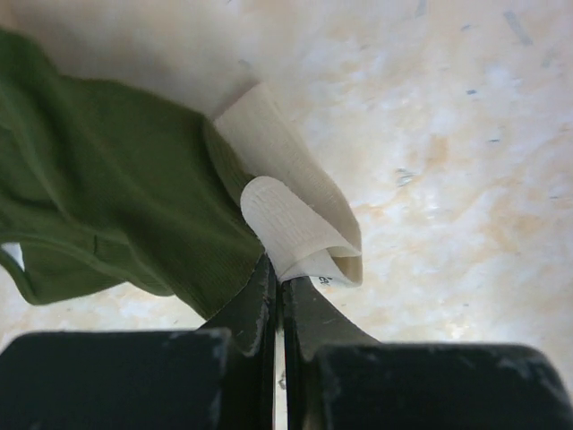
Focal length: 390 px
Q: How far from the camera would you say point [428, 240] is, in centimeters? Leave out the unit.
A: 26.2
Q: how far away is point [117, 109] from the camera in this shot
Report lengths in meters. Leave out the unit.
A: 0.198
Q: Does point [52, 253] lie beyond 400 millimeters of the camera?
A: no
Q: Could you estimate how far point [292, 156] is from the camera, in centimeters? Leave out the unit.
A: 20.1
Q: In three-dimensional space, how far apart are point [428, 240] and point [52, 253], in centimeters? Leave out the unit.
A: 24.8
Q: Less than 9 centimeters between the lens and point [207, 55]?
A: no
